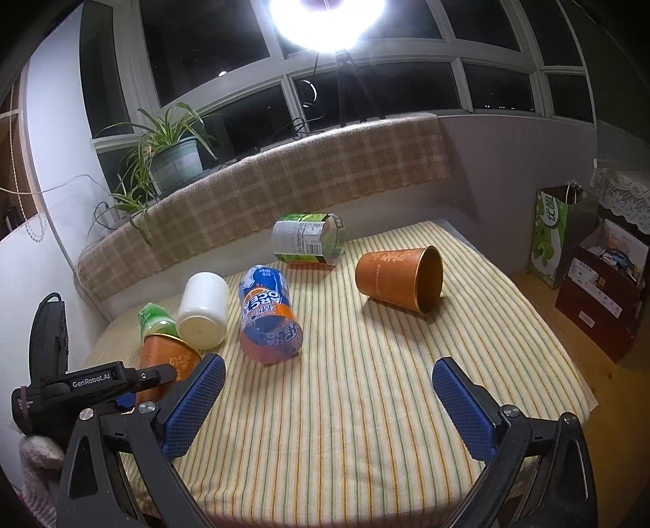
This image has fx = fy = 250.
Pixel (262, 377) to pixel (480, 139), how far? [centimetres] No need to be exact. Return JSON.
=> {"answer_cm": 58}
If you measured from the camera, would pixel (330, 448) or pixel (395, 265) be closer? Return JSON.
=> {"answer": "pixel (330, 448)"}
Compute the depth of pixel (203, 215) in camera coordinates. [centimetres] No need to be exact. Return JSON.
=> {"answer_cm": 42}
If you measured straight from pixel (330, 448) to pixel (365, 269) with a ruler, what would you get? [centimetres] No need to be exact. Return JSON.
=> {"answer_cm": 19}
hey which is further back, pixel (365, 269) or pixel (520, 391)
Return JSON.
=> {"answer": "pixel (365, 269)"}
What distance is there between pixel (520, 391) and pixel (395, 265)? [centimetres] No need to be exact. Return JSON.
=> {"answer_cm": 18}
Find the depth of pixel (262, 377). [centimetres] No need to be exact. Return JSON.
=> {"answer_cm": 25}
